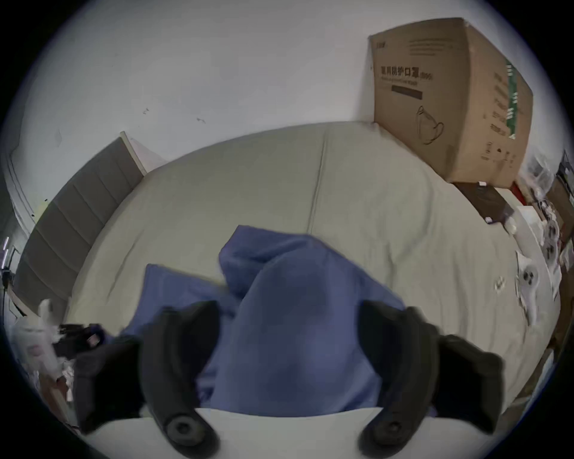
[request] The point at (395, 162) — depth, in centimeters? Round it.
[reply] I'd say 41 cm.
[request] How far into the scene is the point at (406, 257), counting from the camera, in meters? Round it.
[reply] Roughly 0.22 m.
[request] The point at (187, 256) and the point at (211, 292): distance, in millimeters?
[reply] That's roughly 109 mm.
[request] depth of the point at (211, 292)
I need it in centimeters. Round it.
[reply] About 24 cm from the camera.
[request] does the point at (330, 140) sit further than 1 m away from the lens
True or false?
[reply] False
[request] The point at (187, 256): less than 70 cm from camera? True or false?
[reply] True
